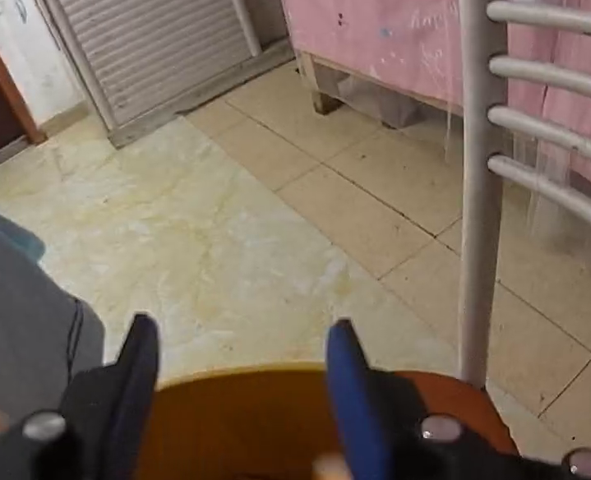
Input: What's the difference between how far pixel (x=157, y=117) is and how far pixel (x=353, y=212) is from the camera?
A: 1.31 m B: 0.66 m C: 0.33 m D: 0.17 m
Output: B
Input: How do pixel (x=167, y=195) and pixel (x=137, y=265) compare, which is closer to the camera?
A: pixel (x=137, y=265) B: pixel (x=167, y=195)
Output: A
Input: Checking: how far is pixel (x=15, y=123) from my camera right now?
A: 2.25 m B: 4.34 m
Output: A
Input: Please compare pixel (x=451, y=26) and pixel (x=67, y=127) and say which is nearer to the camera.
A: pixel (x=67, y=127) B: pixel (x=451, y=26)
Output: B
